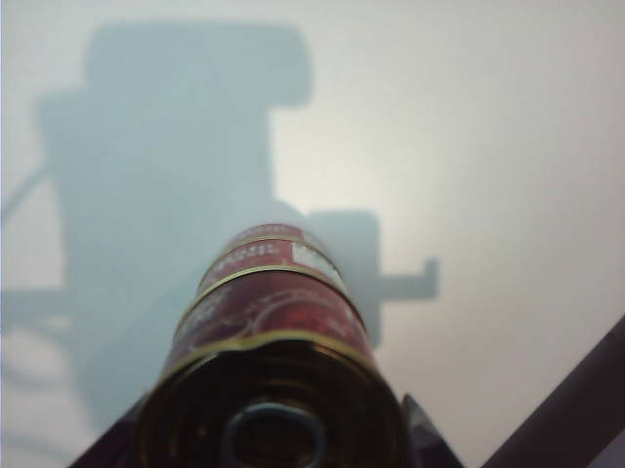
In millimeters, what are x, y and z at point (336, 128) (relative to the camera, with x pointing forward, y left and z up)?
(182, -6, 44)

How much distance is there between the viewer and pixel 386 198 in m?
0.189

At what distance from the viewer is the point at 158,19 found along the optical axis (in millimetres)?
168

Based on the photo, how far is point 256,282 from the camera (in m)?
0.115

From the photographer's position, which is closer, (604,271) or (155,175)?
(155,175)

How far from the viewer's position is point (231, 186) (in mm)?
182

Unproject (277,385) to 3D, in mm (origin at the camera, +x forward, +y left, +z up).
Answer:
(86, 8, -29)

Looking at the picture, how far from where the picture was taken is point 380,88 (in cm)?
18.1

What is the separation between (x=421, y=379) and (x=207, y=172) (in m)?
0.134

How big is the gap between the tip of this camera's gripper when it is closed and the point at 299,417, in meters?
0.008

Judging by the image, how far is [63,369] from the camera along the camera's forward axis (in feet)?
0.619

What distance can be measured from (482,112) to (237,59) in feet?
0.337

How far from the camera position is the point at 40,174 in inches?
6.84

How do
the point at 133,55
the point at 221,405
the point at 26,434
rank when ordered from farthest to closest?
the point at 26,434 → the point at 133,55 → the point at 221,405

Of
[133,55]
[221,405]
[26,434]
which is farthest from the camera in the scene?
[26,434]

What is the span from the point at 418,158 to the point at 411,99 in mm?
24

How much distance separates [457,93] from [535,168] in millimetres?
48

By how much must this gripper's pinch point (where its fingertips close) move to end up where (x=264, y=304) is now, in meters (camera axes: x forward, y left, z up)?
(0.005, 0.004, 0.022)

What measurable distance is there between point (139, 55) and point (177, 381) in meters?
0.136

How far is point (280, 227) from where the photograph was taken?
184mm

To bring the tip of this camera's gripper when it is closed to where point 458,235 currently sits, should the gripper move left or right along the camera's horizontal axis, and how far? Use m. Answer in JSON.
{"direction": "right", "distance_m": 0.070}

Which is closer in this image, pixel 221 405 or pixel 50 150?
pixel 221 405

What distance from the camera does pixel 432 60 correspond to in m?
0.181

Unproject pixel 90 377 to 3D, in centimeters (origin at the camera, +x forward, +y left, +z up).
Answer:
(19.1, 9.9, -6.1)

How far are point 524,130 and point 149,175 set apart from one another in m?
0.157

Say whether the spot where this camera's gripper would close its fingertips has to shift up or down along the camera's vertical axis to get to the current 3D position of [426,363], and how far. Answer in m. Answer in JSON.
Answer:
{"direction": "down", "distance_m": 0.021}

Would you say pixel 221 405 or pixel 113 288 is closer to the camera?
pixel 221 405
